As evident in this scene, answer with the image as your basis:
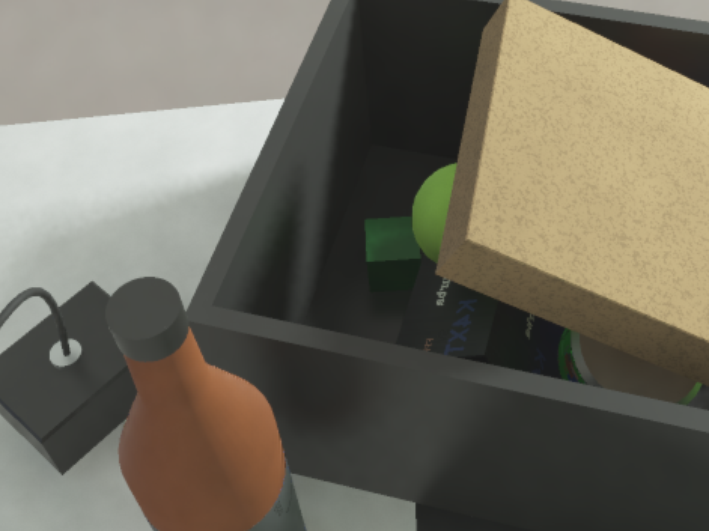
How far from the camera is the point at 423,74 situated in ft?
2.61

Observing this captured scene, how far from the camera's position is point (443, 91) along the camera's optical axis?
803 millimetres

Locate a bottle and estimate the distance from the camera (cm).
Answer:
[209, 471], 49.6 cm

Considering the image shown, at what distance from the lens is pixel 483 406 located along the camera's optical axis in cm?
57.1

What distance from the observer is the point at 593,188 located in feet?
1.94

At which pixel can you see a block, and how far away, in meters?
(392, 254), 0.764 meters

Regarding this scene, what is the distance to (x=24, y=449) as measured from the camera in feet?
2.44

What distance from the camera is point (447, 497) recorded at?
0.68 metres

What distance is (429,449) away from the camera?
63.0 cm

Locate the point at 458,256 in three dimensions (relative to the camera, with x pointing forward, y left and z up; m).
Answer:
(0.552, -0.053, 0.005)

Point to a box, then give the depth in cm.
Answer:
[635,209], 59.6 cm

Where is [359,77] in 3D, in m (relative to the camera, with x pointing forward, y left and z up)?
(0.798, -0.003, 0.140)

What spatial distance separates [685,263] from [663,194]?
4.5 centimetres

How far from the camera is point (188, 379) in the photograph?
46.3cm
